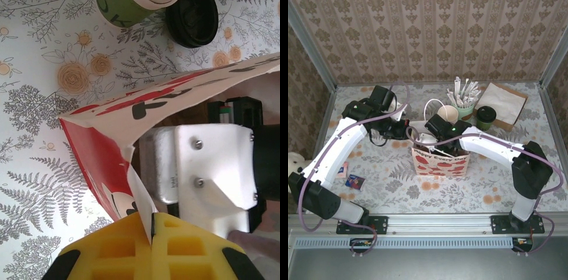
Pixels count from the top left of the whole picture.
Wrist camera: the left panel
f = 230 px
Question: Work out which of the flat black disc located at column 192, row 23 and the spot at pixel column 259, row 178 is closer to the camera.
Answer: the spot at pixel column 259, row 178

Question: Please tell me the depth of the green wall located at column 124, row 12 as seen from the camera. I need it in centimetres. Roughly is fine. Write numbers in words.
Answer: twenty-six centimetres

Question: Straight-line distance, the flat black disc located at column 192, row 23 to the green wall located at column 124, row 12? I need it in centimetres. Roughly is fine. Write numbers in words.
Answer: fourteen centimetres

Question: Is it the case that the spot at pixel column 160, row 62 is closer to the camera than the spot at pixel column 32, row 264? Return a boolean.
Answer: false

